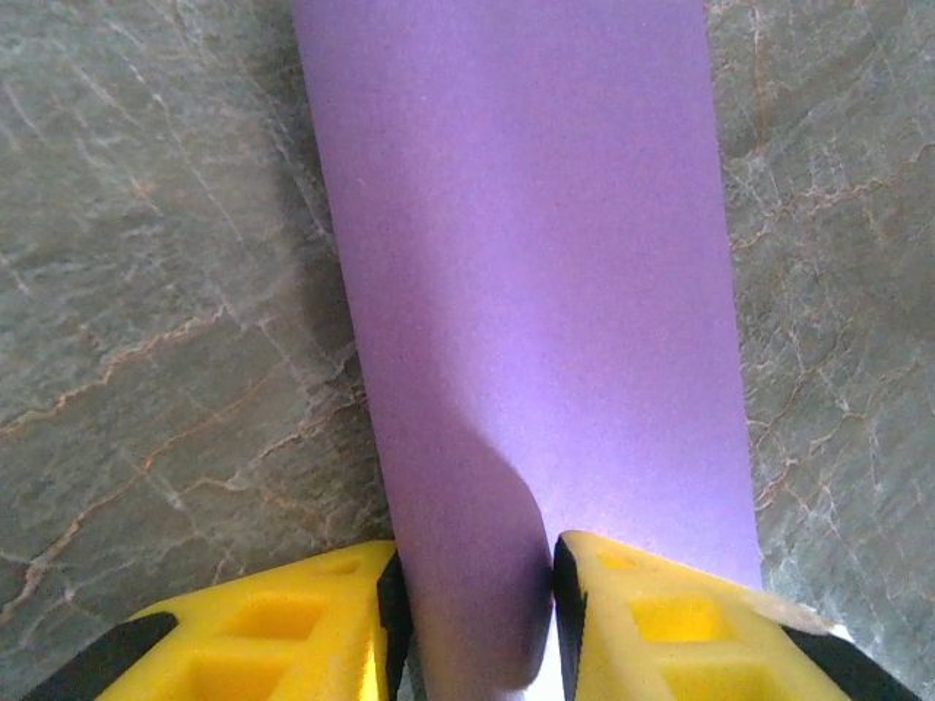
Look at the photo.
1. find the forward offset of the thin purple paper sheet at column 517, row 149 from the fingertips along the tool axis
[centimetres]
about 2.8 cm
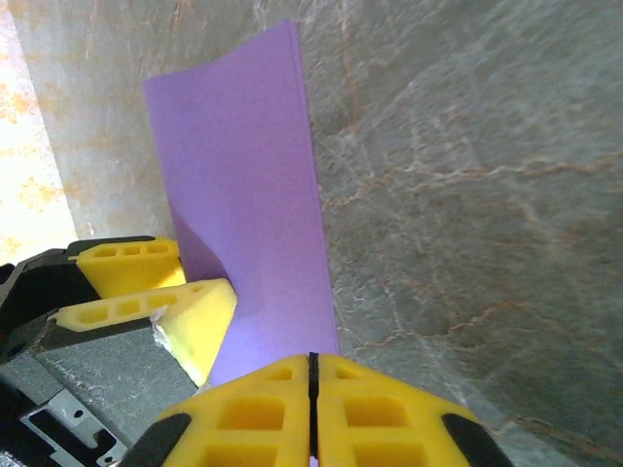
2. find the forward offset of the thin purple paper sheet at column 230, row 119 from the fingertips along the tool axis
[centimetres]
about 7.6 cm
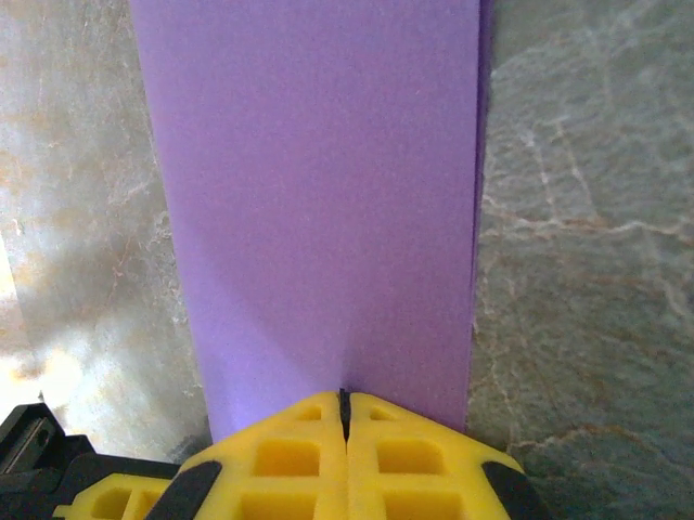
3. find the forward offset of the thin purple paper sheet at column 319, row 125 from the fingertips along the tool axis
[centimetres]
about 1.6 cm
